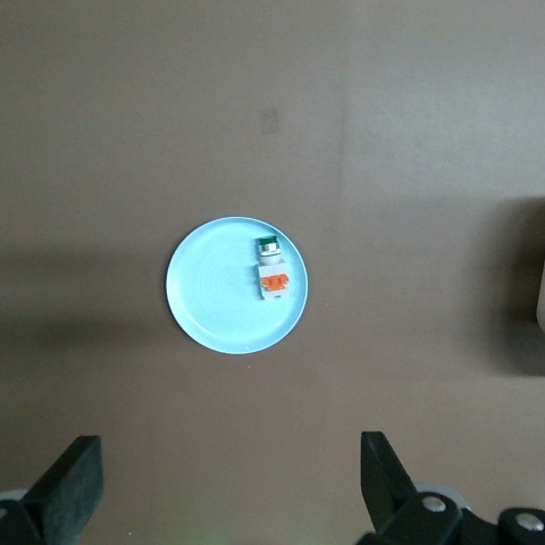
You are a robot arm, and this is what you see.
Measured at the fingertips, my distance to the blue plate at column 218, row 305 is 43cm.
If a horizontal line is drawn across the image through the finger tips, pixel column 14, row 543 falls below it.
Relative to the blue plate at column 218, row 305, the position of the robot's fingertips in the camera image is lower.
